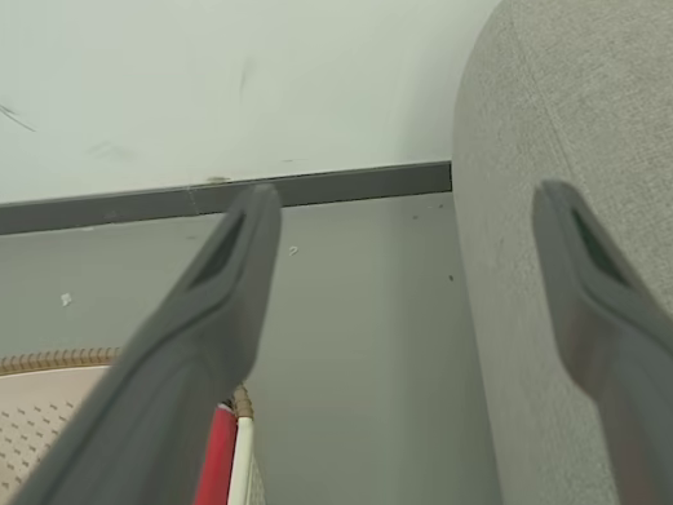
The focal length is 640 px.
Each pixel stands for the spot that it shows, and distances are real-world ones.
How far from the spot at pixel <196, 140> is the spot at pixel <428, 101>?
24.5 centimeters
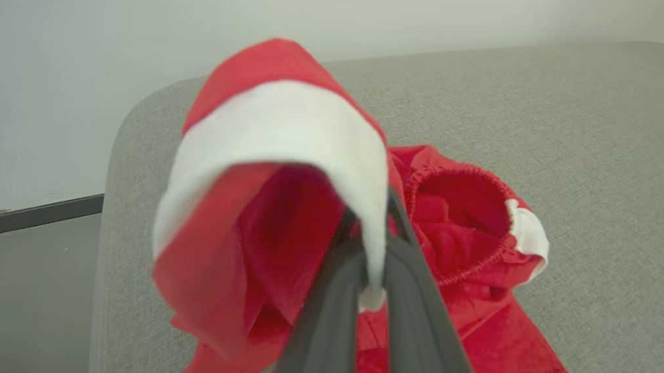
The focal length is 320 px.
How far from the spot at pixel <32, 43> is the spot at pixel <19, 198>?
32.0 centimeters
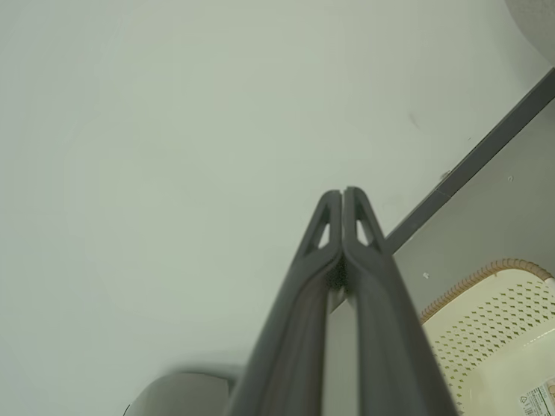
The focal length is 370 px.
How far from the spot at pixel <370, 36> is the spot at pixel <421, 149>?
22.6 centimeters
